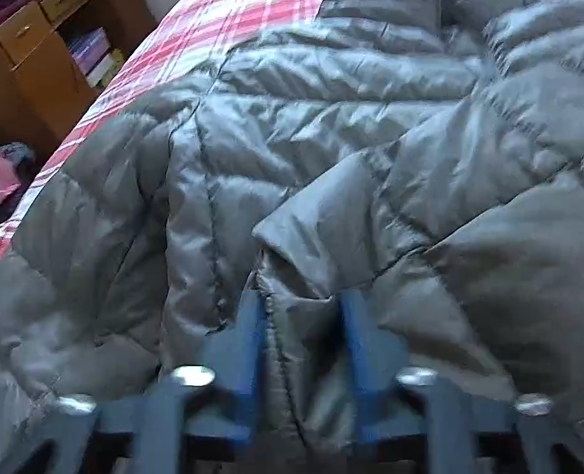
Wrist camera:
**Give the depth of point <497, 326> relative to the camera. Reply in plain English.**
Point <497, 326> appears at a camera distance of 4.5 in.

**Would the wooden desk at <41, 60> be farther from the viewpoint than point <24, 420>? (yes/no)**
Yes.

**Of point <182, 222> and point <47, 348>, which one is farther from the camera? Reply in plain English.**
Of the pair point <47, 348> and point <182, 222>, the one farther out is point <47, 348>.

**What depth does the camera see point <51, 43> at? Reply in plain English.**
From where the picture was taken, point <51, 43> is about 48.2 in away.

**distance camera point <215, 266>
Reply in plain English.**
The distance between the lens and point <215, 266> is 6.1 in.

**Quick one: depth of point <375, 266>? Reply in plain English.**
The camera sees point <375, 266> at a depth of 5.3 in.

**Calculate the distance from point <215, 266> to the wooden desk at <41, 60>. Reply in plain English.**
A straight line from point <215, 266> to the wooden desk at <41, 60> would be 61.9 in long.

